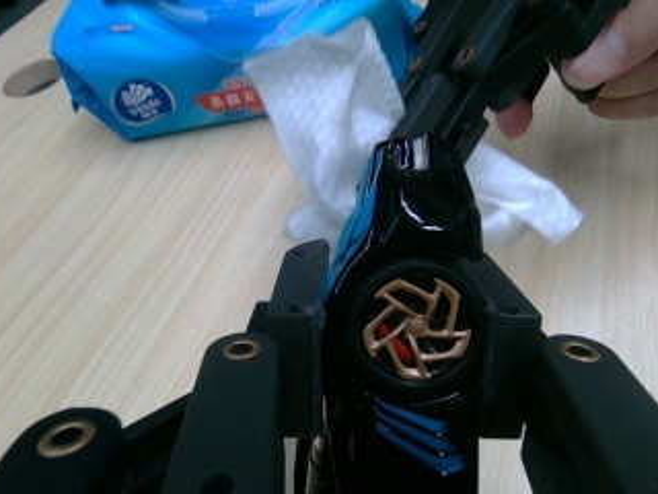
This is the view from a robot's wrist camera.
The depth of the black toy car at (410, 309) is 72 mm.
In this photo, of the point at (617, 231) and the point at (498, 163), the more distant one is the point at (617, 231).
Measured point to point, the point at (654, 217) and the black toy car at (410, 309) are 197 mm apart.
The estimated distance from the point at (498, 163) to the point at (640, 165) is 140 mm.
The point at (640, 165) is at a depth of 224 mm.
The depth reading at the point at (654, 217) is 206 mm.
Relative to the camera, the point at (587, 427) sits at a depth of 53 mm.
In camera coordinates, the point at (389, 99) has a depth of 128 mm.
